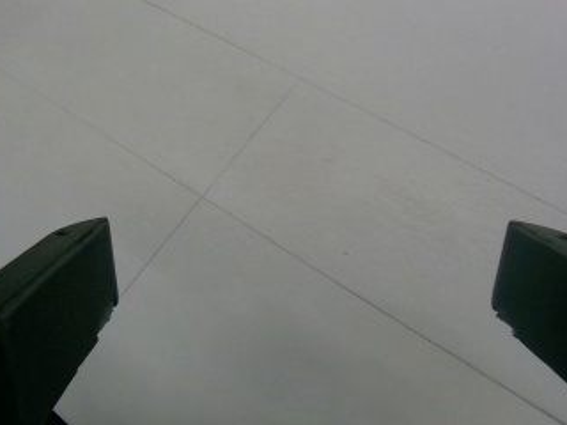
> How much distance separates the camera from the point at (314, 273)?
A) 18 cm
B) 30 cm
A) 18 cm
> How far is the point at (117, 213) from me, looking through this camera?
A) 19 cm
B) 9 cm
A) 19 cm
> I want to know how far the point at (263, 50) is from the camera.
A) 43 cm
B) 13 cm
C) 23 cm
C) 23 cm
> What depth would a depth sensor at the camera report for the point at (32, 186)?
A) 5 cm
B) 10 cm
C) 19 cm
C) 19 cm
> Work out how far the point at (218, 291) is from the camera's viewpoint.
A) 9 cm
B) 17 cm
B) 17 cm
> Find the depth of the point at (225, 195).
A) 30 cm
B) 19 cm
B) 19 cm
